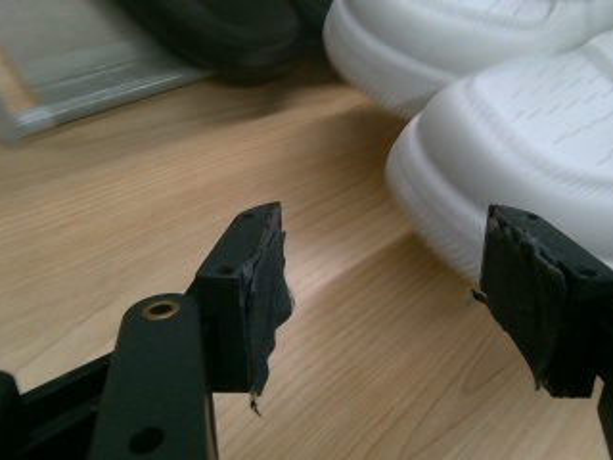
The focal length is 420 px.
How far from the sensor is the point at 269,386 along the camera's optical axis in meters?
0.19

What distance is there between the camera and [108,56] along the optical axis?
0.860 ft

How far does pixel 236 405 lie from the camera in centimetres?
17.9

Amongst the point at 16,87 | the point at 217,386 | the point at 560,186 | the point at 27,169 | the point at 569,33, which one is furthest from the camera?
the point at 16,87

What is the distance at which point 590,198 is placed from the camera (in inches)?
5.65

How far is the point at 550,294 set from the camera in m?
0.07

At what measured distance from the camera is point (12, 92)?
233mm

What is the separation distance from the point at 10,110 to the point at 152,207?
0.293 ft

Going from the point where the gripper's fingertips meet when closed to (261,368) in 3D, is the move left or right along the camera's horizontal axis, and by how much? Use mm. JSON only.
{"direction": "left", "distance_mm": 29}

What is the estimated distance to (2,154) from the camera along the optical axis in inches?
8.56

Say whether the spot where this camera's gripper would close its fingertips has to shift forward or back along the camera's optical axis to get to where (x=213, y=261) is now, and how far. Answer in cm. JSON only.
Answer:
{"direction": "back", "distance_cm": 3.0}

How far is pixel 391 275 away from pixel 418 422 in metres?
0.08

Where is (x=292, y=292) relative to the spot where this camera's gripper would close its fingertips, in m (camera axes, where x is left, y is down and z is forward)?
(0.027, 0.029, 0.101)

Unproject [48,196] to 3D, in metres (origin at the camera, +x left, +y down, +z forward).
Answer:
(0.123, -0.016, 0.211)

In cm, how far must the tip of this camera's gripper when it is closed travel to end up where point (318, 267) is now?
11.4

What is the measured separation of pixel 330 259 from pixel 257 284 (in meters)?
0.15

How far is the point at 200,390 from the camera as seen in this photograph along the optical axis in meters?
0.06

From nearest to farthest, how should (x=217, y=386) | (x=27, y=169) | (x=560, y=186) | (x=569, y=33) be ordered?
(x=217, y=386)
(x=560, y=186)
(x=569, y=33)
(x=27, y=169)

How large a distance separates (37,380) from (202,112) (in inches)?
6.48

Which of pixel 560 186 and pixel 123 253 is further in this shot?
pixel 123 253

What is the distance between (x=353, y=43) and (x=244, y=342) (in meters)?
0.17

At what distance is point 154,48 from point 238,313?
25.2cm

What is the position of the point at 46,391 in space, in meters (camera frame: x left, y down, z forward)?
(0.039, 0.024, 0.066)

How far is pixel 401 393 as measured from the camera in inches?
7.71

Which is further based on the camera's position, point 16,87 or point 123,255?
point 16,87

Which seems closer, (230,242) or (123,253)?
(230,242)

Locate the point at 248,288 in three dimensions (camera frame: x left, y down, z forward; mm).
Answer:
(10, 11, 78)
